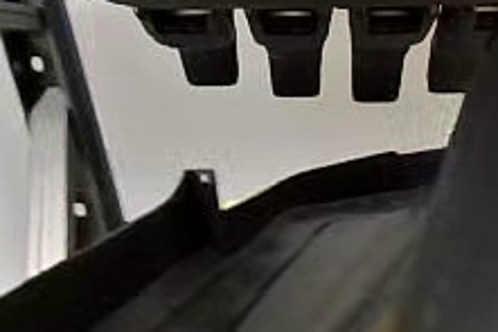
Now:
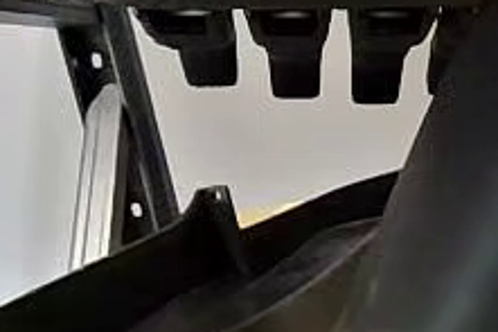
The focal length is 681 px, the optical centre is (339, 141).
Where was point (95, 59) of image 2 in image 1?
[35, 63]
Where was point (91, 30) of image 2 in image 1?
[32, 34]
